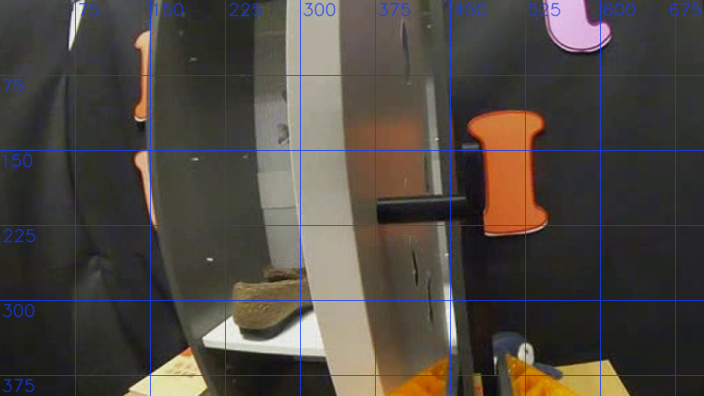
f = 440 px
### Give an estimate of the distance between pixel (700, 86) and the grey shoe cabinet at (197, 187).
105.9 cm

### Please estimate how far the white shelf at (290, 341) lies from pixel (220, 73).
42.3 cm

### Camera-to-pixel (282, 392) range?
66.4 cm

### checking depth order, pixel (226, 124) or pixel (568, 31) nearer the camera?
pixel (226, 124)

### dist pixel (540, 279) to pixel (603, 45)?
66.0 cm

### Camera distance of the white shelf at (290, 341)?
50.6 cm

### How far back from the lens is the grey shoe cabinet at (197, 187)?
55.6 cm

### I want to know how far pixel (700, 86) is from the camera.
75.9 cm

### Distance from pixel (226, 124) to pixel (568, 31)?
77.7 cm

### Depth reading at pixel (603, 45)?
83.5 cm

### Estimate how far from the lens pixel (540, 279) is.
95.4 cm

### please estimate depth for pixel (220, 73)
60.4 cm

